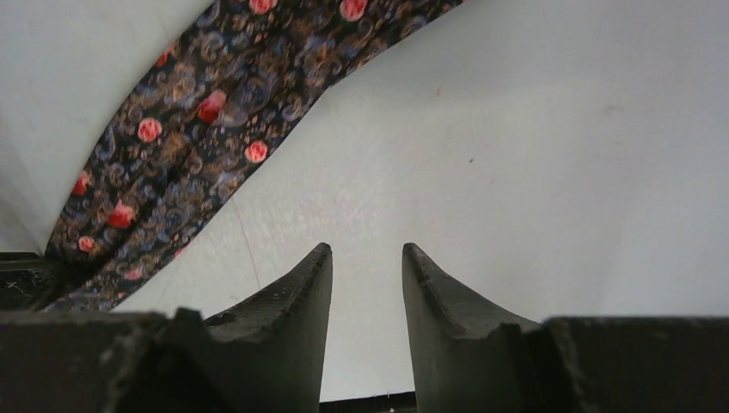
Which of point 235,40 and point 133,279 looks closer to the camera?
point 235,40

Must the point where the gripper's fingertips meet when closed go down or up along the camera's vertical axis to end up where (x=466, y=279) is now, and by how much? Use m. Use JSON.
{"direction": "down", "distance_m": 0.030}

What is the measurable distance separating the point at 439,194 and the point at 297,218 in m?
0.086

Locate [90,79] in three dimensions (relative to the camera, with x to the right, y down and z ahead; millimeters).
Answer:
(-141, -65, 186)

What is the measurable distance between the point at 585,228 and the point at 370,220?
0.449 ft

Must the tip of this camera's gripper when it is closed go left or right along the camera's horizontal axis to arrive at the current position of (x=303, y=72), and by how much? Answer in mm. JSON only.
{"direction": "left", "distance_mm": 30}

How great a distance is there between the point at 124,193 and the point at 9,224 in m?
0.080

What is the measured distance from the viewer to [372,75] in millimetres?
189

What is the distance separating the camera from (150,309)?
250 mm

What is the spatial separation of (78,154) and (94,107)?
0.030 meters

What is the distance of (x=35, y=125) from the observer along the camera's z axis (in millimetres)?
195

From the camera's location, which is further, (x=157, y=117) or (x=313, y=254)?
(x=157, y=117)

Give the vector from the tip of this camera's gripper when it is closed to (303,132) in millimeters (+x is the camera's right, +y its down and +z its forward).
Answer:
(-34, -58, 52)

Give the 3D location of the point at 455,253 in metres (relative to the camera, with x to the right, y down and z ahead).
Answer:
(0.056, 0.030, 0.238)

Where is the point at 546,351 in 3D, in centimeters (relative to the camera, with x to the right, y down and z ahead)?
(1.8, 1.4, 3.7)

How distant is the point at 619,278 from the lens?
0.252 m

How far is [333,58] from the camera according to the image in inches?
6.93

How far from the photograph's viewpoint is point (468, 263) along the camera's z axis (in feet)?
0.794

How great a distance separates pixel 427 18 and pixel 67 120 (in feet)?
0.634

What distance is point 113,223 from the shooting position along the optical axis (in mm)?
215

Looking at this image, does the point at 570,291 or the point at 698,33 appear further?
the point at 570,291

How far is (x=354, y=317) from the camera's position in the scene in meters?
0.258

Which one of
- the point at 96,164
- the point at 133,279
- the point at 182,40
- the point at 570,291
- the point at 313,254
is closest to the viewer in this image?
the point at 313,254

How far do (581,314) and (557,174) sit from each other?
116mm

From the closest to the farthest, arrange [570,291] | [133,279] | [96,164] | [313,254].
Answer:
[313,254] < [96,164] < [133,279] < [570,291]

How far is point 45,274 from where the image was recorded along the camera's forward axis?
21.7 cm

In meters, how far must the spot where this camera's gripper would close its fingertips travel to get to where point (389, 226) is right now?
0.080
